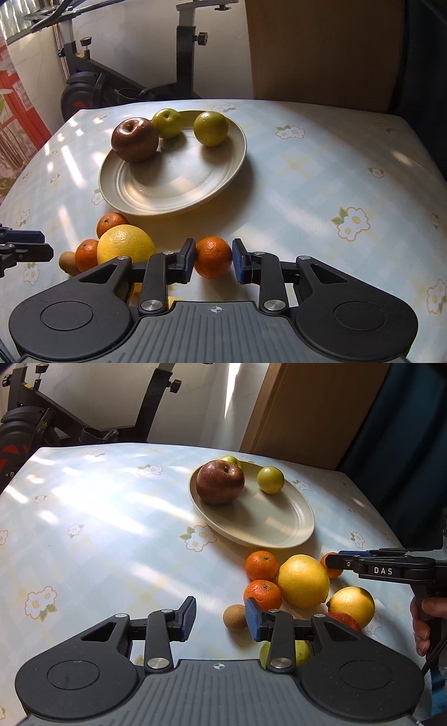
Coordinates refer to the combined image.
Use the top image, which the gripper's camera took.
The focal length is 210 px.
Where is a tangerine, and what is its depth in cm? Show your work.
Pixel: (214, 257)
Opposite edges: (211, 279), (215, 236)
Span in the image = √((215 − 211)² + (279 − 236)²) = 43 px
Actual span ≈ 3.0 cm
Depth = focal length × actual span ÷ span in the image = 210 × 3.0 ÷ 43 = 14.7 cm
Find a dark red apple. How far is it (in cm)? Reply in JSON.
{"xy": [134, 139], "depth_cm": 24.6}
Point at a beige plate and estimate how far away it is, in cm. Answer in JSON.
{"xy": [157, 193], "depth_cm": 24.7}
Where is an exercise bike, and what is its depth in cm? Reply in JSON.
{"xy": [112, 84], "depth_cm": 76.3}
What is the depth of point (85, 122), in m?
0.45
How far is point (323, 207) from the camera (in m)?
0.20
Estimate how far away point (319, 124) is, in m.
0.30
